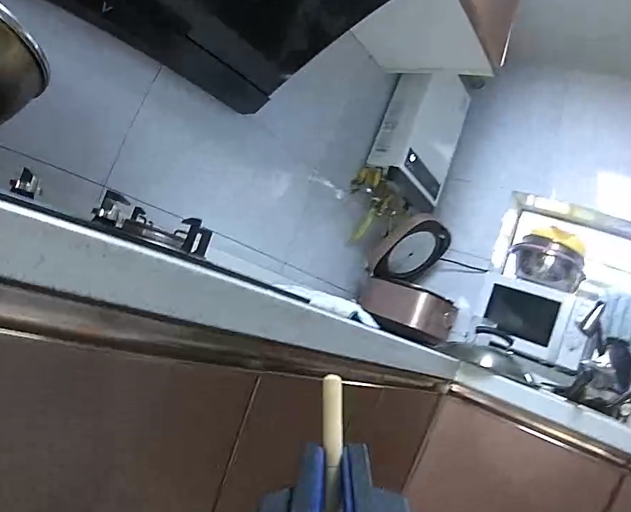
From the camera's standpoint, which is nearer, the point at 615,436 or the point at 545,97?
the point at 615,436

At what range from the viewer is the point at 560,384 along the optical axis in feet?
3.907

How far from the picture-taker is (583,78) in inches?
59.13

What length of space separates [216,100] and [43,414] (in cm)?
86.2

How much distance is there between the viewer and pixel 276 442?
1.594 ft

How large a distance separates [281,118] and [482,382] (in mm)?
839

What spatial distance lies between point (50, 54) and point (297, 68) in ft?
1.785

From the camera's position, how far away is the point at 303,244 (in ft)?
4.261

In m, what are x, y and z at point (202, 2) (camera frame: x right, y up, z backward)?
(-0.221, 0.513, -0.727)

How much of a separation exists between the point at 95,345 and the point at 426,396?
2.305 ft

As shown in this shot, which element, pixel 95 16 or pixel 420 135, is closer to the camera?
pixel 95 16

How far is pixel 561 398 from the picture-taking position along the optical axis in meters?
0.758

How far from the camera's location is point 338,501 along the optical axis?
3.97 inches

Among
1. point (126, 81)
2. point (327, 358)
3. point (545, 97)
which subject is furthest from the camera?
point (545, 97)

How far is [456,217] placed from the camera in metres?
1.623

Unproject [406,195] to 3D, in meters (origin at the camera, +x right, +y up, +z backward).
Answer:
(0.316, 0.220, -1.482)

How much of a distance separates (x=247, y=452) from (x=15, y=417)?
276 millimetres

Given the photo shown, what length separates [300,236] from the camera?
128.1 cm

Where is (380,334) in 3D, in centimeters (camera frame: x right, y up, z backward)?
(9.1, -11.0, -59.4)

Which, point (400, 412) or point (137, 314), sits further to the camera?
point (400, 412)

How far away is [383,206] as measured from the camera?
1.485 m

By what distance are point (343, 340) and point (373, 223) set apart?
1.024 m

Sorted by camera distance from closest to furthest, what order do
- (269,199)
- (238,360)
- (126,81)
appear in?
1. (238,360)
2. (126,81)
3. (269,199)
